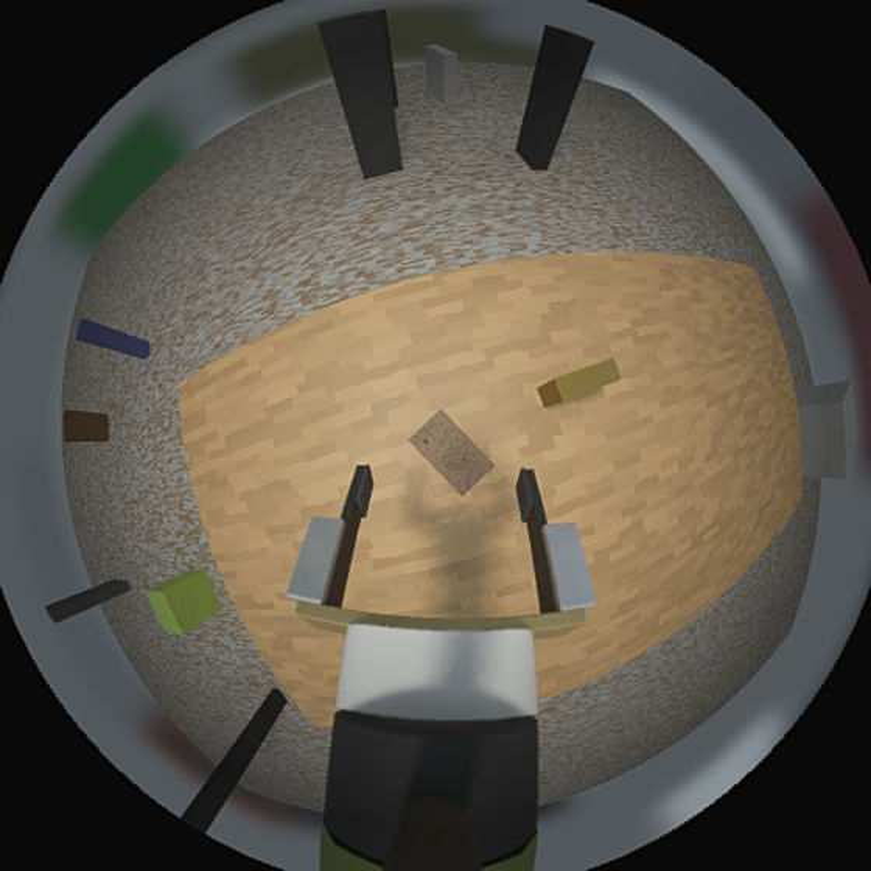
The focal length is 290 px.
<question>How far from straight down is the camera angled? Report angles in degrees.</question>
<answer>2 deg</answer>
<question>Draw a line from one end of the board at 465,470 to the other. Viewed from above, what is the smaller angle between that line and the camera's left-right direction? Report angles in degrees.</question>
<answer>46 deg</answer>
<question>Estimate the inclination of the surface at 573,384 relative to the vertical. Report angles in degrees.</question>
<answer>90 deg</answer>
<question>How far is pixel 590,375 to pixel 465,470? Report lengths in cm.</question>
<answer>16 cm</answer>
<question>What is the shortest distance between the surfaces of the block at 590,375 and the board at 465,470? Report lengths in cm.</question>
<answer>9 cm</answer>
